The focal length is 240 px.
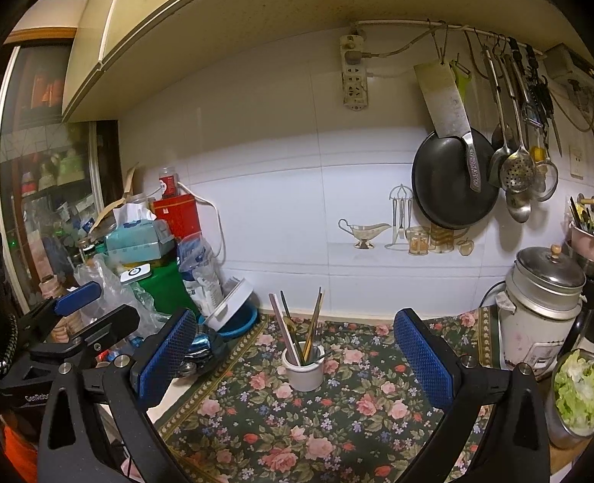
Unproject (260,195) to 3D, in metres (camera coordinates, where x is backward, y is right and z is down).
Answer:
(-0.638, -0.100, -0.128)

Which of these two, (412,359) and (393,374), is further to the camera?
(393,374)

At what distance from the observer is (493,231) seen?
45.7cm

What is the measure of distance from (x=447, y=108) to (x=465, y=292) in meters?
0.479

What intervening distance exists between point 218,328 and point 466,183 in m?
0.702

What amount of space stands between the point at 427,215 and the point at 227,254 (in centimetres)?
59.6

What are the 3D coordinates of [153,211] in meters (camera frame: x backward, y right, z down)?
(-0.660, -0.464, -0.100)

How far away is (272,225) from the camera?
2.155 ft

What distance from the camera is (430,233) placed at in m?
0.523

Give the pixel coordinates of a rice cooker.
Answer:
(541, 309)

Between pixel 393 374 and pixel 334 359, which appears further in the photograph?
pixel 334 359

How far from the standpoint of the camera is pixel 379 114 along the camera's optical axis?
18.65 inches

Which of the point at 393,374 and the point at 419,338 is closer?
the point at 419,338

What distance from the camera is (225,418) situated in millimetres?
386

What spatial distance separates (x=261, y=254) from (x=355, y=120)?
455mm

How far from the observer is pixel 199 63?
20.24 inches

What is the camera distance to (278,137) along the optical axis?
0.569 m

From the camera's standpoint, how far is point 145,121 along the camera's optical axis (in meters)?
0.686
